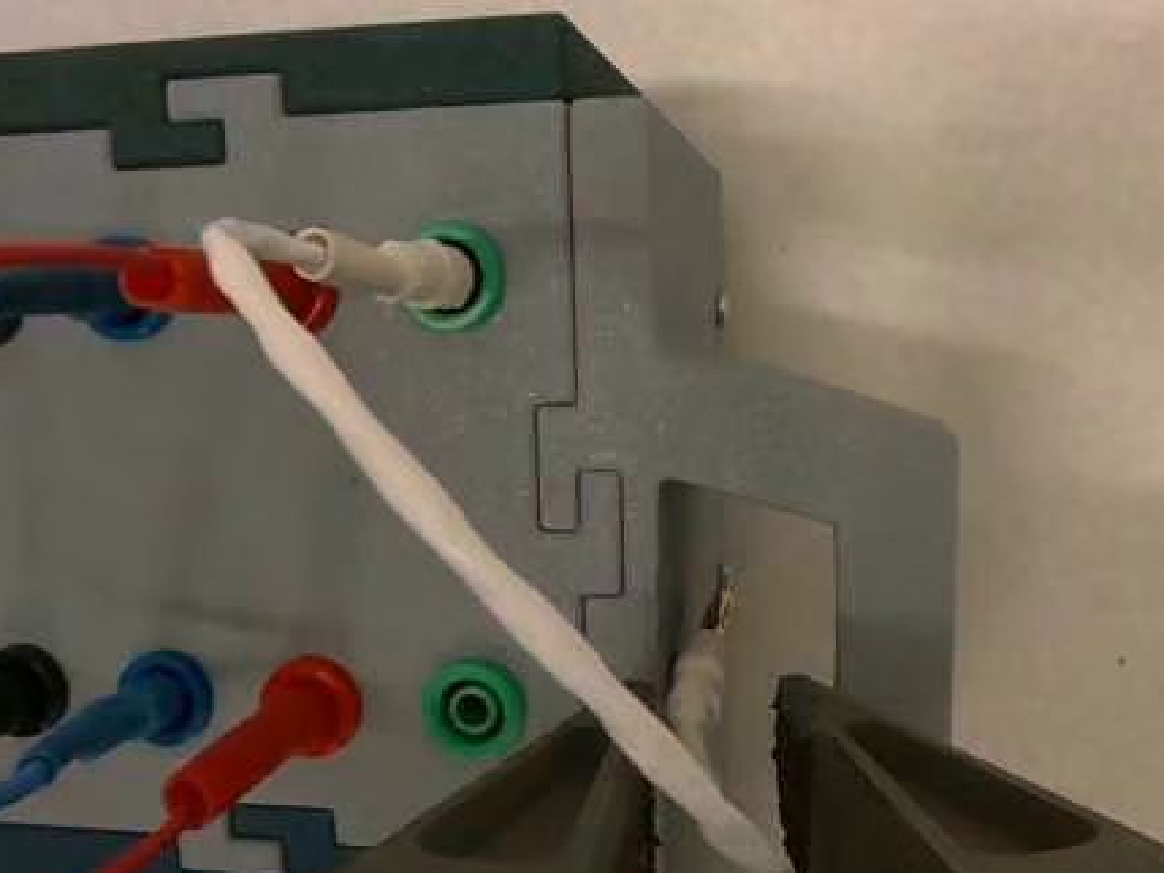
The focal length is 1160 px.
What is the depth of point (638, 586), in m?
0.148
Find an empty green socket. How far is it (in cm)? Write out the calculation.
Pixel: (476, 706)
Edge pixels: (421, 708), (527, 708)
Size in pixels = 527 − 421 = 106 px
Actual size ≈ 1.4 cm
Depth = focal length × actual size ÷ size in pixels = 1160 × 1.4 ÷ 106 = 15.3 cm
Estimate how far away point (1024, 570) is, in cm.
22.3
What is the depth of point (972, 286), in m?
0.216
